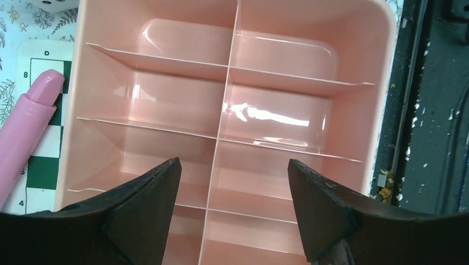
Measured from the fingertips, the checkered board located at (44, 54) is 269 mm away.
